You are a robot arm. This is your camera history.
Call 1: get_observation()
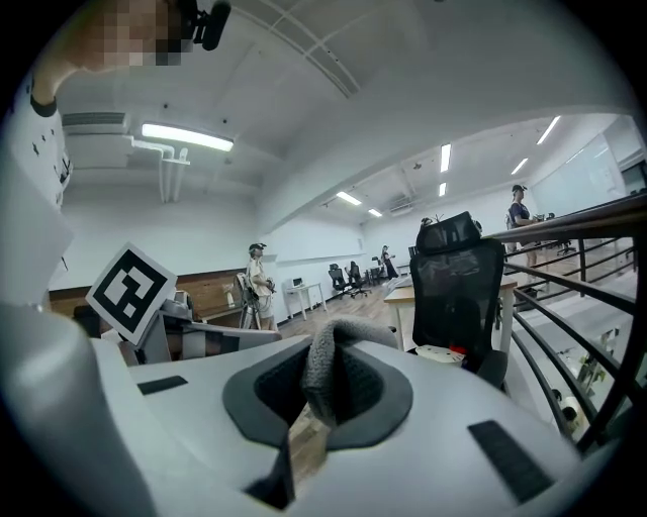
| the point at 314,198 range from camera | 2.2m |
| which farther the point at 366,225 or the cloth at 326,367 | the point at 366,225 |
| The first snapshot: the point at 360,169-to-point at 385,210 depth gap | 4.4m |
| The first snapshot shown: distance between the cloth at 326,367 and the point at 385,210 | 6.9m |
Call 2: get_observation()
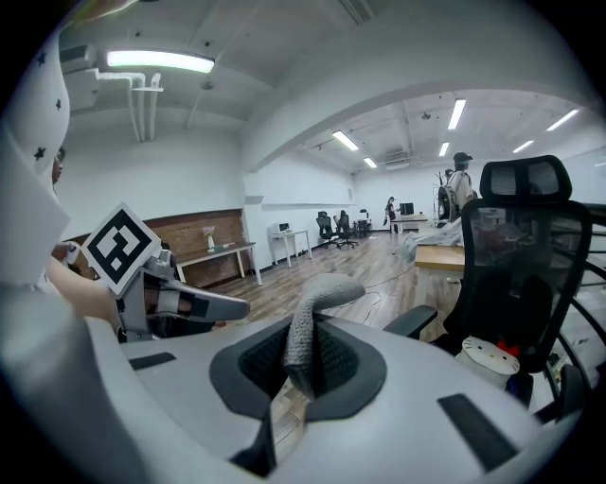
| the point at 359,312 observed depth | 1.3m |
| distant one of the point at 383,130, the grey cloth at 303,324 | the point at 383,130 |
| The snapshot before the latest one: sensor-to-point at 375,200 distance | 5.6m |
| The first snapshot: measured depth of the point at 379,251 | 6.2m |
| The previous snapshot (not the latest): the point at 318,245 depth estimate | 4.8m |
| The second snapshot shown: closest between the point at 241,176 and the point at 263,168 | the point at 241,176 |
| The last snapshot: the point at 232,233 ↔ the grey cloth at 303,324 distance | 3.0m |
